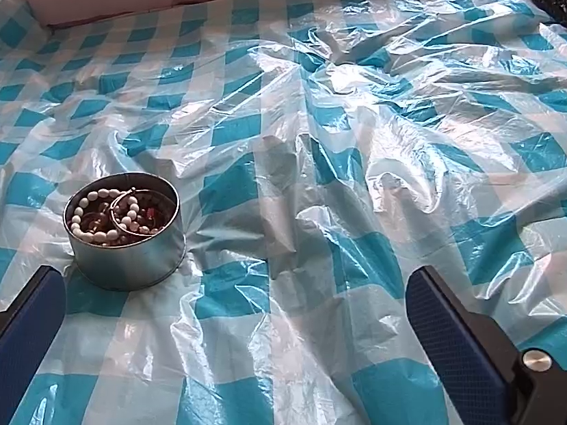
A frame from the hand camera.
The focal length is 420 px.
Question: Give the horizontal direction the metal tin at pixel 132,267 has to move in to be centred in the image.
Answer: right

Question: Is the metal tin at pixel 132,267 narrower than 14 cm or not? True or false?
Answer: true

